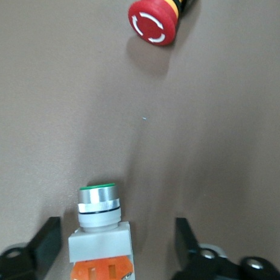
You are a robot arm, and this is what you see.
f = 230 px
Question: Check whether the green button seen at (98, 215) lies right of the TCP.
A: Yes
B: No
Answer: B

